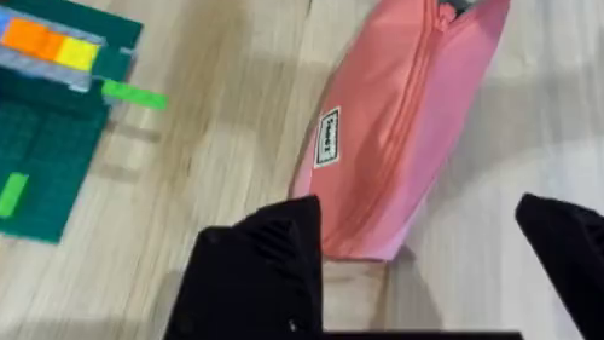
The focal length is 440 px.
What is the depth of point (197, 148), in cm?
28.9
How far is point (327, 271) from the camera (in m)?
0.287
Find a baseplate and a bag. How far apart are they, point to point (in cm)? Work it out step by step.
Baseplate: at (10, 136), depth ≈ 25.1 cm
Bag: at (402, 113), depth ≈ 23.6 cm
Offset in the image plane ≈ 22.2 cm
Depth offset = 25.1 − 23.6 = 1.5 cm
Total distance = √(offset in the image plane² + depth offset²) = √(22.2² + 1.5²) = 22.3 cm
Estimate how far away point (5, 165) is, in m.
0.246
